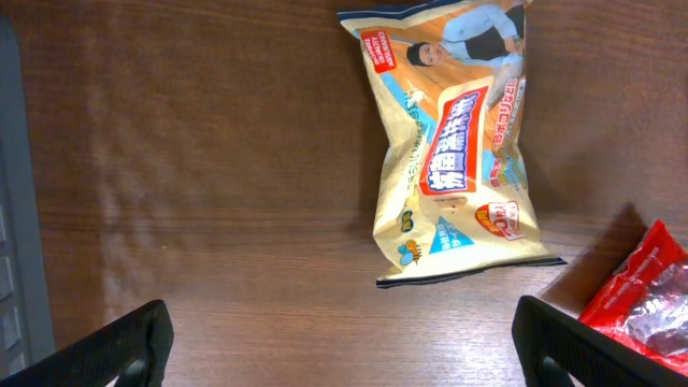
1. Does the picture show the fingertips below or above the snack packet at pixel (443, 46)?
below
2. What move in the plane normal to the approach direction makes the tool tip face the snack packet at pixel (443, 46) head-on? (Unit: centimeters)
right: 6.4, up: 5.9
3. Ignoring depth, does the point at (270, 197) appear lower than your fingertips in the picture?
no
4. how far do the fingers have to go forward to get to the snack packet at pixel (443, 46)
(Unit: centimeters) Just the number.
17.3
